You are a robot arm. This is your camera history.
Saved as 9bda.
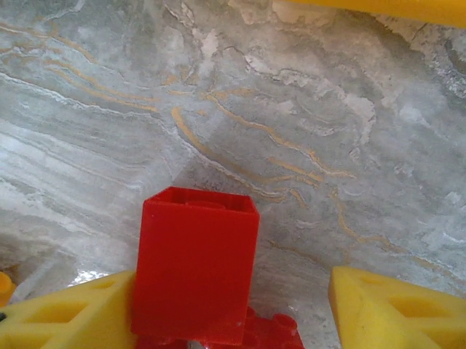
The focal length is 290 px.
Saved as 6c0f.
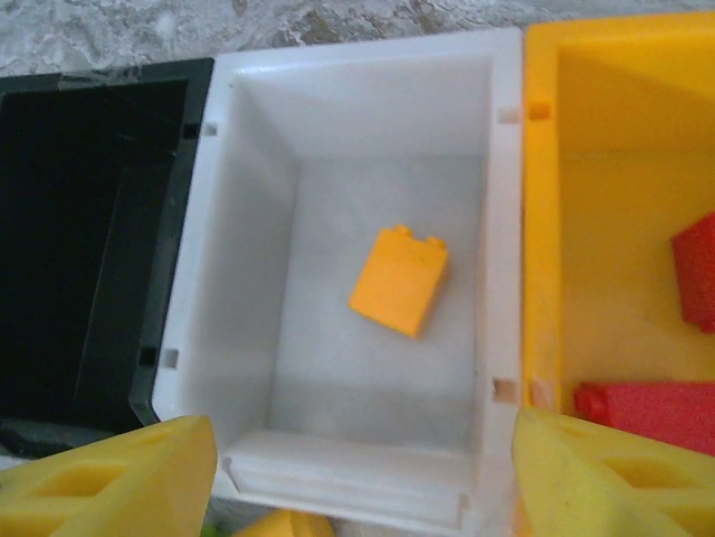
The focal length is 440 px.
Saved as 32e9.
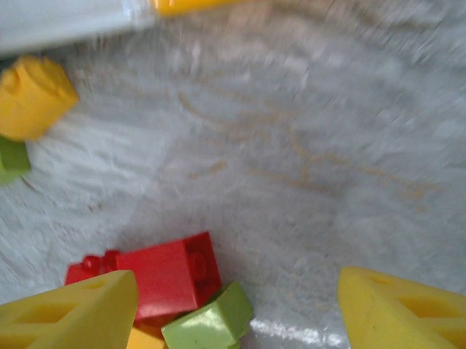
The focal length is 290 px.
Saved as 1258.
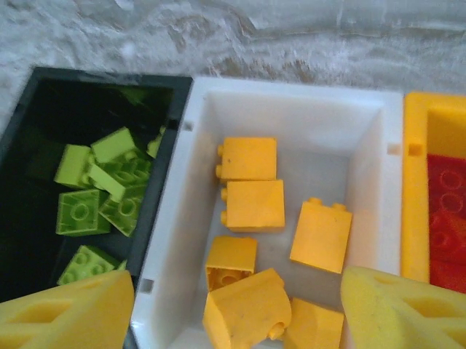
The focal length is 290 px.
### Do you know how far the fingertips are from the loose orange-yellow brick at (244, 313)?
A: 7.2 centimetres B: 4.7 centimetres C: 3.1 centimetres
A

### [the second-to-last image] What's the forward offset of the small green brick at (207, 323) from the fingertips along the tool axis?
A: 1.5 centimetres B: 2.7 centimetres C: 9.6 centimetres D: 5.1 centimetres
A

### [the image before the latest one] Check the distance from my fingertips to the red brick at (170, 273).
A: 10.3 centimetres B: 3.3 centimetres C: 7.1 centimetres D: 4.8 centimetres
D

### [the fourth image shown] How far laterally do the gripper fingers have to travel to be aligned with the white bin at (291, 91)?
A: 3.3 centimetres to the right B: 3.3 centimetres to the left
A

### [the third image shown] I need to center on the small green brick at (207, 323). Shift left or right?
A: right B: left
B

